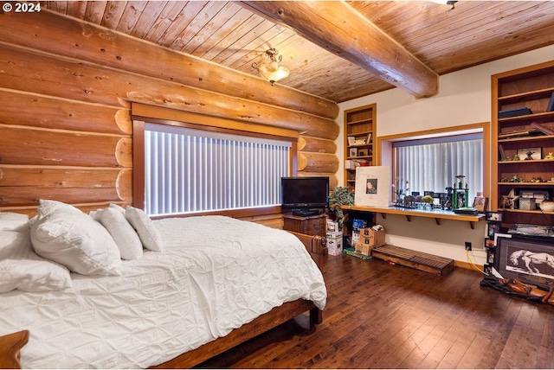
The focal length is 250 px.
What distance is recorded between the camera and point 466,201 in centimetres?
348

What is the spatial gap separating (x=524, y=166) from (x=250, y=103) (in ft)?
11.9

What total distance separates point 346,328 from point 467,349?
85 centimetres

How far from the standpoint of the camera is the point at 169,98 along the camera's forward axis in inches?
116

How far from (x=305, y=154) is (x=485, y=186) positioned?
8.47ft

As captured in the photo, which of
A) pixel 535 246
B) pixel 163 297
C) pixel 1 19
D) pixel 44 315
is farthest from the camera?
pixel 535 246

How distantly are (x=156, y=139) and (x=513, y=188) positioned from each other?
4.50m

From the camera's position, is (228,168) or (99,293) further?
(228,168)

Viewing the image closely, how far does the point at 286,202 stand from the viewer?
4129mm

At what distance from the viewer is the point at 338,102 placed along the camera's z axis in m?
4.92

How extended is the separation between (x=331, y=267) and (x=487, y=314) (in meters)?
1.69

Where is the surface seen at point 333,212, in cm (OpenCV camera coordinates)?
(101, 49, 450)

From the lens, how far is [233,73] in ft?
11.3

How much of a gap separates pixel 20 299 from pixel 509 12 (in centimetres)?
397

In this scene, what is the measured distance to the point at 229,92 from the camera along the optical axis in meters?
3.45

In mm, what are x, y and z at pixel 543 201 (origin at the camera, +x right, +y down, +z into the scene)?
(3024, 192, 2867)

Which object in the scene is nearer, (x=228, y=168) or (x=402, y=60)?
(x=402, y=60)

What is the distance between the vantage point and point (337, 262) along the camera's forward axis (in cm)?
377

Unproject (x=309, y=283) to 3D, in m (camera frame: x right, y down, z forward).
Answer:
(0.26, 0.78, 2.01)

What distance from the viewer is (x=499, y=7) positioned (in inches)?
86.7

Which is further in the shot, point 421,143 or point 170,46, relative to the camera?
point 421,143

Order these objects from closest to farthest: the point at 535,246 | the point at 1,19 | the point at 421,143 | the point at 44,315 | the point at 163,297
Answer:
the point at 44,315, the point at 163,297, the point at 1,19, the point at 535,246, the point at 421,143

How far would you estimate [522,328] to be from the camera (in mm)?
2057
